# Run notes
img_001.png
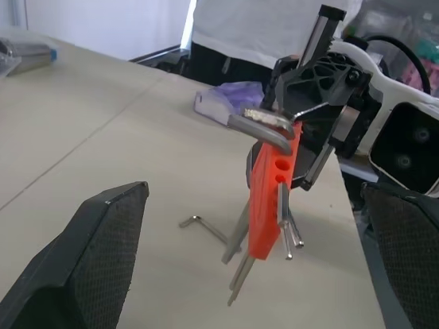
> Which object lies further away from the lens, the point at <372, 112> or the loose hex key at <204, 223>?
loose hex key at <204, 223>
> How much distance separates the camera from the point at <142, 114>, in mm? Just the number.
527
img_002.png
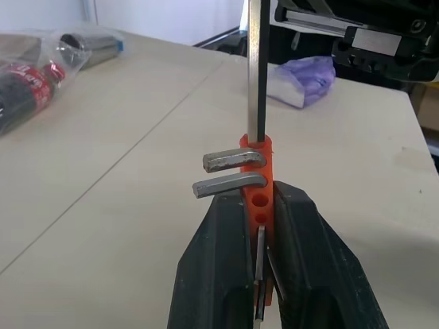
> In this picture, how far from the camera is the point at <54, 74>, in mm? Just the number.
447
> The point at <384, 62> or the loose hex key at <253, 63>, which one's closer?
loose hex key at <253, 63>
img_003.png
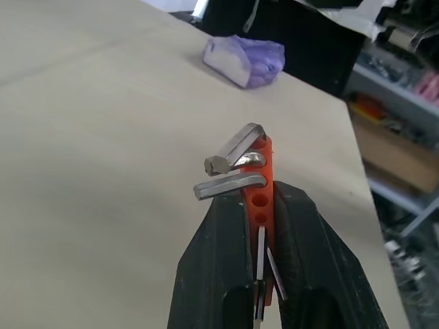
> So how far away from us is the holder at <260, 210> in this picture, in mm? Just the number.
84
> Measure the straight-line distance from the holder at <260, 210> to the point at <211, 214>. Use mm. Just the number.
16
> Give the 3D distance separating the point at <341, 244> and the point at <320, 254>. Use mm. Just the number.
7
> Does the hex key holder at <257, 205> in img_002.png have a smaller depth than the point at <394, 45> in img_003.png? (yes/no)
yes
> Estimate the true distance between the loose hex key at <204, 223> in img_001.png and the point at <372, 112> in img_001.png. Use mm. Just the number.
216
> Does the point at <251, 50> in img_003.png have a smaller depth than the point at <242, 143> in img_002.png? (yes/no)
no
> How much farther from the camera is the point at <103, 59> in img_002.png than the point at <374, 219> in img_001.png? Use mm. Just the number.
485
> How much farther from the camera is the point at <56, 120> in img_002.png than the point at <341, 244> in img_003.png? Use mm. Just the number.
347
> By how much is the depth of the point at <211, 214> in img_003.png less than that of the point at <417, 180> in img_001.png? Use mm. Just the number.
92
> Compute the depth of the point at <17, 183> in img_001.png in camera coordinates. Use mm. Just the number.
325
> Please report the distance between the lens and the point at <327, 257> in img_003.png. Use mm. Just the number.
64
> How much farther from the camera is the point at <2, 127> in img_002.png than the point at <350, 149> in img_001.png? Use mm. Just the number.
192
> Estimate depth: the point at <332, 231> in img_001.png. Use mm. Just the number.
393
